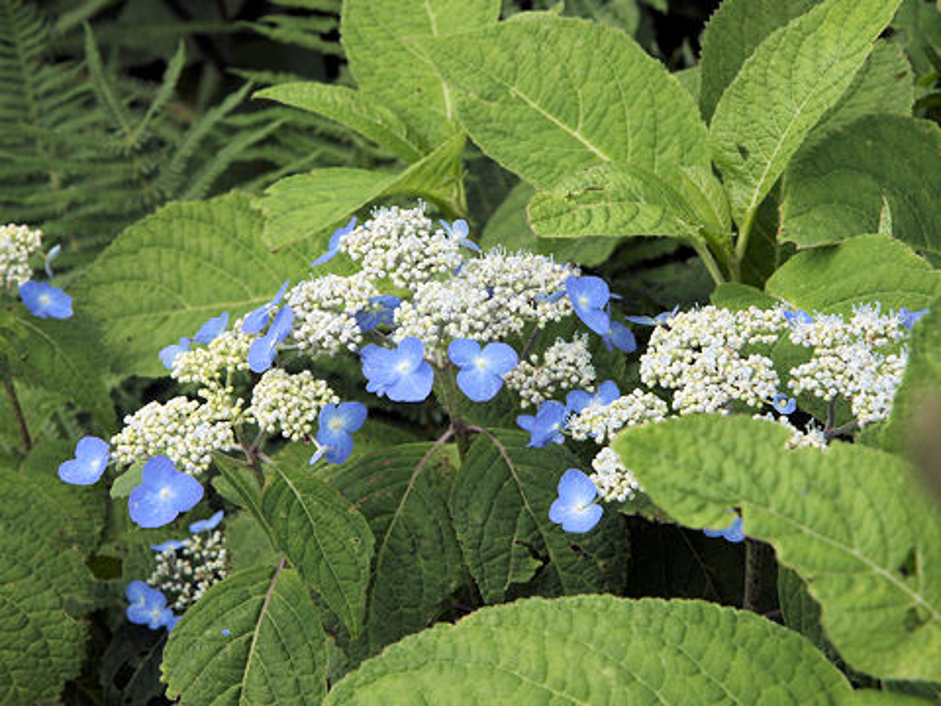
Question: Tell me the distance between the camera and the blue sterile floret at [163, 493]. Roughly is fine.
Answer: around 25in

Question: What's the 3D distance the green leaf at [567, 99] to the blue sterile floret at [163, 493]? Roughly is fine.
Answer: around 10in

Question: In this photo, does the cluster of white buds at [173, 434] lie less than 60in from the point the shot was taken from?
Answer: yes

